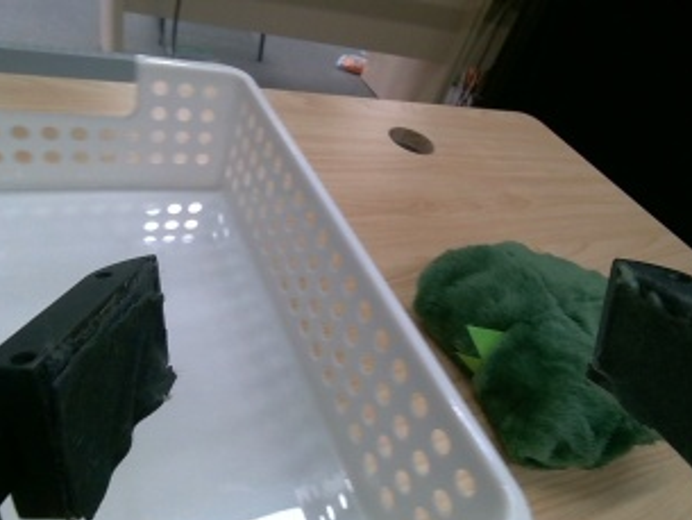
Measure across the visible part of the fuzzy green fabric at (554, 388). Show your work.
Real size: about 12.8 cm
Opposite edges: (486, 245), (592, 467)
Apparent size = sqrt((592 - 486)^2 + (467 - 245)^2) = 246 px
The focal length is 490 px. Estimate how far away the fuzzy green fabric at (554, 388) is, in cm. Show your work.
Distance = focal length * real size / apparent size = 490 * 12.8 / 246 = 25.5 cm
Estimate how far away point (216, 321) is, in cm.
26.3
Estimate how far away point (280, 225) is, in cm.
26.9
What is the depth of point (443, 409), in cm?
16.9
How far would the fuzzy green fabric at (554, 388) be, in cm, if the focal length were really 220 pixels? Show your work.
Distance = focal length * real size / apparent size = 220 * 12.8 / 246 = 11.4 cm
